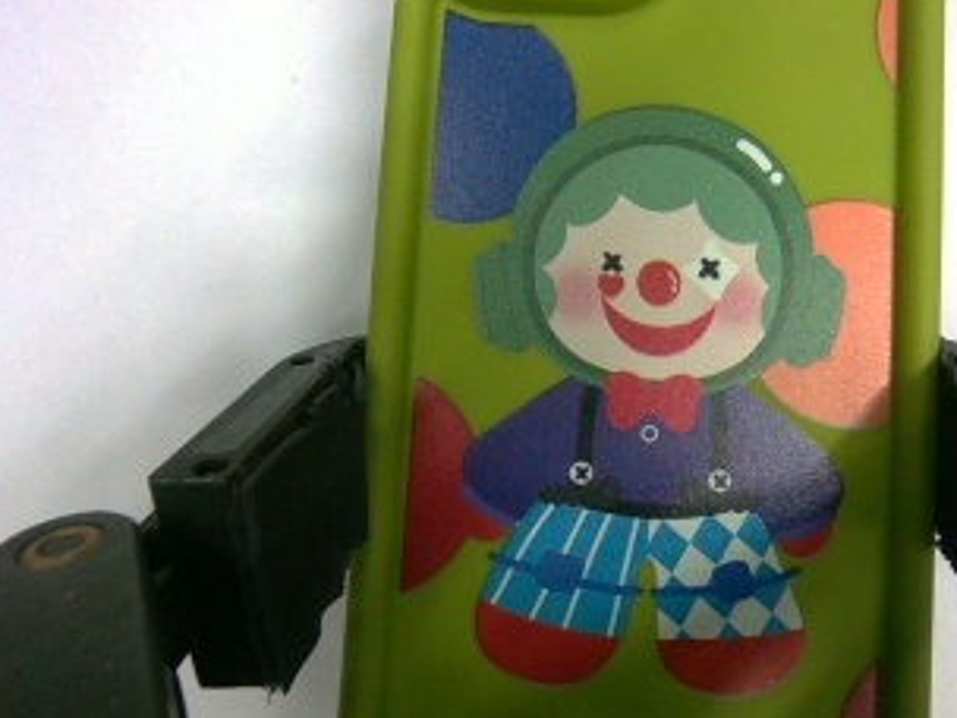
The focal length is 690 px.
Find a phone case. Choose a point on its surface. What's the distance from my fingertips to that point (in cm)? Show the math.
Where the fingertips would meet: pixel (634, 401), depth ≈ 11.4 cm
Phone case: pixel (643, 565), depth ≈ 8.1 cm
Forward = object depth - fingertip depth = 8.1 - 11.4 = -3.3 cm
Right of the fingertips ≈ -0.2 cm
Down from the fingertips ≈ 1.7 cm
Total distance = √(forward² + right² + down²) = √((-3.3)² + (-0.2)² + 1.7²) = 3.7 cm
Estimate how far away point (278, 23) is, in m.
0.132
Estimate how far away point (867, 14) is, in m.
0.086
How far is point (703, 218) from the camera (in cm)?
8.4
